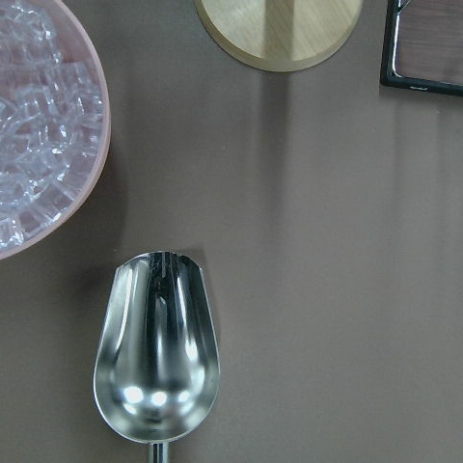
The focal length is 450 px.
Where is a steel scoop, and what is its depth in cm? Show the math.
Position in the image: (155, 385)
Edges: (143, 442), (180, 256)
Apparent size = √((180 − 143)² + (442 − 256)²) = 190 px
Physical size ≈ 14.6 cm
Distance = focal length × physical size ÷ apparent size = 450 × 14.6 ÷ 190 = 34.6 cm
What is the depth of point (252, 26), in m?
0.381
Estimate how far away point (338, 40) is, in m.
0.390
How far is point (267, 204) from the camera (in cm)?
39.4
